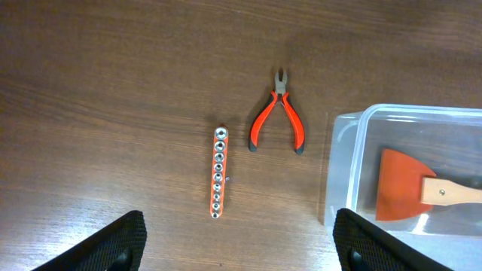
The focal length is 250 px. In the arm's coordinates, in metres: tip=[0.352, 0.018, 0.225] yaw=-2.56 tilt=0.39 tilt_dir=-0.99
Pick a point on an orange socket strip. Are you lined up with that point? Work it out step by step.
Orange socket strip: pixel (220, 149)
Spot straight below the gripper: (240, 149)
Error right in the image: about -0.026 m
Error up in the image: about 0.003 m
Image right, in the arm's axes = (cos(yaw), sin(yaw)) = (cos(-2.56), sin(-2.56)) = (-0.836, -0.549)
Image up, in the arm's axes = (-sin(yaw), cos(yaw)) = (0.549, -0.836)
Move = error right * image right + error up * image up = -0.026 * (-0.836, -0.549) + 0.003 * (0.549, -0.836) = (0.023, 0.012) m
New position = tip + move = (0.352, 0.018) + (0.023, 0.012) = (0.375, 0.030) m
Length of the move = sqrt(0.023^2 + 0.012^2) = 0.026 m
Lined up (within 0.02 m)? 0.026 >= 0.02, so no
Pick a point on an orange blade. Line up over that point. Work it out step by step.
Orange blade: pixel (404, 170)
Spot straight below the gripper: (240, 149)
Error right in the image: about 0.220 m
Error up in the image: about -0.025 m
Image right, in the arm's axes = (cos(yaw), sin(yaw)) = (cos(-2.56), sin(-2.56)) = (-0.836, -0.549)
Image up, in the arm's axes = (-sin(yaw), cos(yaw)) = (0.549, -0.836)
Move = error right * image right + error up * image up = 0.220 * (-0.836, -0.549) + (-0.025) * (0.549, -0.836) = (-0.198, -0.100) m
New position = tip + move = (0.352, 0.018) + (-0.198, -0.100) = (0.154, -0.082) m
Length of the move = sqrt((-0.198)^2 + (-0.100)^2) = 0.222 m
Already lined up (within 0.02 m)? 0.222 >= 0.02, so no
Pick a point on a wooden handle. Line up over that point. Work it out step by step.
Wooden handle: pixel (444, 193)
Spot straight below the gripper: (240, 149)
Error right in the image: about 0.269 m
Error up in the image: about -0.052 m
Image right, in the arm's axes = (cos(yaw), sin(yaw)) = (cos(-2.56), sin(-2.56)) = (-0.836, -0.549)
Image up, in the arm's axes = (-sin(yaw), cos(yaw)) = (0.549, -0.836)
Move = error right * image right + error up * image up = 0.269 * (-0.836, -0.549) + (-0.052) * (0.549, -0.836) = (-0.253, -0.104) m
New position = tip + move = (0.352, 0.018) + (-0.253, -0.104) = (0.099, -0.086) m
Length of the move = sqrt((-0.253)^2 + (-0.104)^2) = 0.274 m
Already lined up (within 0.02 m)? 0.274 >= 0.02, so no
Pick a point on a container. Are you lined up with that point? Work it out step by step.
Container: pixel (432, 132)
Spot straight below the gripper: (240, 149)
Error right in the image: about 0.263 m
Error up in the image: about 0.026 m
Image right, in the arm's axes = (cos(yaw), sin(yaw)) = (cos(-2.56), sin(-2.56)) = (-0.836, -0.549)
Image up, in the arm's axes = (-sin(yaw), cos(yaw)) = (0.549, -0.836)
Move = error right * image right + error up * image up = 0.263 * (-0.836, -0.549) + 0.026 * (0.549, -0.836) = (-0.206, -0.166) m
New position = tip + move = (0.352, 0.018) + (-0.206, -0.166) = (0.146, -0.148) m
Length of the move = sqrt((-0.206)^2 + (-0.166)^2) = 0.265 m
Lined up (within 0.02 m)? 0.265 >= 0.02, so no
